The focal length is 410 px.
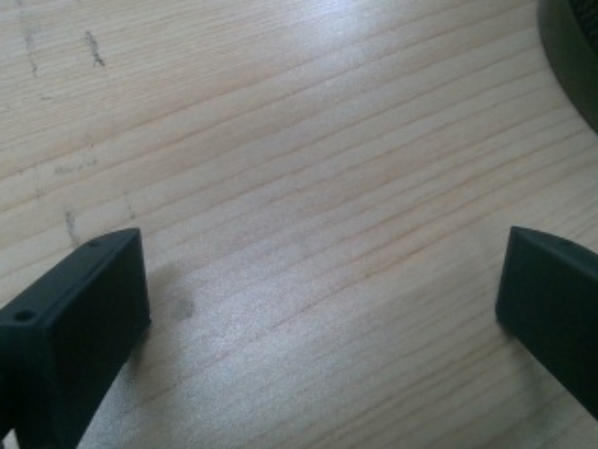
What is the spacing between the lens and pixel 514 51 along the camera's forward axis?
149 millimetres

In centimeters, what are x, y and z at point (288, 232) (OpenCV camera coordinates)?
(-0.3, 0.2, 11.3)

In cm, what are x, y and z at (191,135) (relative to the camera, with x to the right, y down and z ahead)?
(-3.4, -2.8, 12.5)

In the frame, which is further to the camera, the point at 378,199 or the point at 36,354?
the point at 378,199

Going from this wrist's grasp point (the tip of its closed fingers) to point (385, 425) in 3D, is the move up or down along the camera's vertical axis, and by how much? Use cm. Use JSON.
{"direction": "down", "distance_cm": 3.8}

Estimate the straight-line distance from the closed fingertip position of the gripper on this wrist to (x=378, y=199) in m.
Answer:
0.024

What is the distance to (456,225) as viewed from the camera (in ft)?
0.382

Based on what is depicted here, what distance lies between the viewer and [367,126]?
0.130 metres

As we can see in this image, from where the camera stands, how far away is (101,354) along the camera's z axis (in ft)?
0.227

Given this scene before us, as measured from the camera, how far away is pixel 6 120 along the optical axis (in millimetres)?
125

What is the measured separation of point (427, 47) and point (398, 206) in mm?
67

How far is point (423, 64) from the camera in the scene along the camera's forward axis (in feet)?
0.470

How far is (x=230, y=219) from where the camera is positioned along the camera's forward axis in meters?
0.114

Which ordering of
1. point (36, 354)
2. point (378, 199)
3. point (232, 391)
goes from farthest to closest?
point (378, 199)
point (232, 391)
point (36, 354)

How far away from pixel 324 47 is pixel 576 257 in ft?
0.350

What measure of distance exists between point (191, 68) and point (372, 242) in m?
0.086

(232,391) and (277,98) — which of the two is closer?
(232,391)

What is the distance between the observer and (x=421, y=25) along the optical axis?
0.499 feet

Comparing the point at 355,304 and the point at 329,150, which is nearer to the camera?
the point at 355,304

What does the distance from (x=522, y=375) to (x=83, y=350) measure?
0.097 meters

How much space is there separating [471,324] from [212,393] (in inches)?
2.61

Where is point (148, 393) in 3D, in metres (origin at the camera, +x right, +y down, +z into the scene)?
(-0.035, 0.039, 0.093)

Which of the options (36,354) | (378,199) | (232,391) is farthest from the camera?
(378,199)

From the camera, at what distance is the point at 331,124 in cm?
13.0

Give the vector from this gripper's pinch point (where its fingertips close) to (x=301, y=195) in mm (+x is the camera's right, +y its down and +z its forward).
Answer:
(-4, -16, 4)

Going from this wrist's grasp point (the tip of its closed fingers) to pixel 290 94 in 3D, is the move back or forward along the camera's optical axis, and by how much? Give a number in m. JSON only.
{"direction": "forward", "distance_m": 0.021}

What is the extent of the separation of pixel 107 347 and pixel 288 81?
0.101 meters
